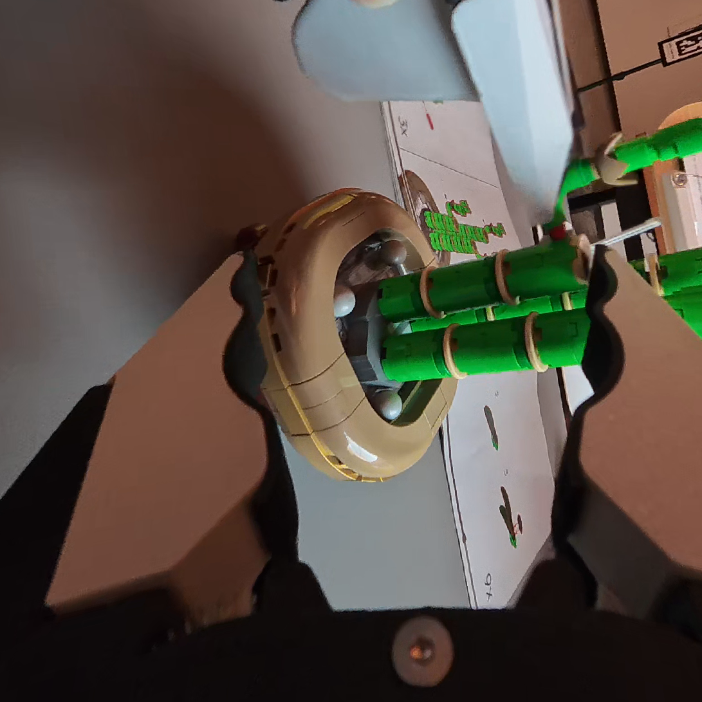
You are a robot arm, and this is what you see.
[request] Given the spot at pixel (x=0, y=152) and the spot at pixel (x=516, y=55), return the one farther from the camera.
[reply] the spot at pixel (x=0, y=152)
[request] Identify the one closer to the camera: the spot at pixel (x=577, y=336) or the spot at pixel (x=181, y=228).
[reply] the spot at pixel (x=577, y=336)
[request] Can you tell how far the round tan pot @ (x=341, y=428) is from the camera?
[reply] approx. 15.6 cm
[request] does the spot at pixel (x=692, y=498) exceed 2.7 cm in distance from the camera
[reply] yes
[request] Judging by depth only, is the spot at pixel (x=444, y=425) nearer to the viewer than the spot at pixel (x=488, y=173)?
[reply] yes
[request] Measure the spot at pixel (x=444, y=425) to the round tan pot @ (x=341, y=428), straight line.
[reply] approx. 15.7 cm
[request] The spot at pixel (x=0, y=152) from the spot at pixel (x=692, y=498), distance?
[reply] approx. 17.2 cm
